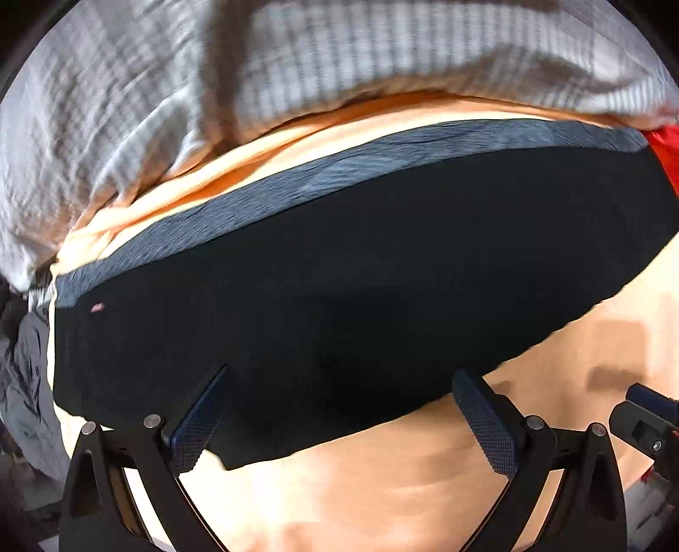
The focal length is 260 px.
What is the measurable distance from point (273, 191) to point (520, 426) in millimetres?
197

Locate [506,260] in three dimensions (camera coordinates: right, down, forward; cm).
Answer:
(10.4, -1.5, 13.8)

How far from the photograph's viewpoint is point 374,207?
16.0 cm

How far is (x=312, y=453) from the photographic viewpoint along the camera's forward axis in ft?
0.446

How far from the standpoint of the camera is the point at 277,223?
0.172 m

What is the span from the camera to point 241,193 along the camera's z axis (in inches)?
7.25

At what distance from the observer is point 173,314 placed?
0.169 metres

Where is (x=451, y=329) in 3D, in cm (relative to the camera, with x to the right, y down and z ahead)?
(6.4, 2.5, 13.7)

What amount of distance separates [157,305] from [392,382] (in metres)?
0.183

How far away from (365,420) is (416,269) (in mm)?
92

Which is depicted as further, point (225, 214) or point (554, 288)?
point (225, 214)

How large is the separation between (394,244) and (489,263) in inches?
2.39

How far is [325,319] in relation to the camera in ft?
0.494

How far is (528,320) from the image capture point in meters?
0.130

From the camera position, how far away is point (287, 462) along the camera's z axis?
137 millimetres

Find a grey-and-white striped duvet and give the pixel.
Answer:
[296, 55]
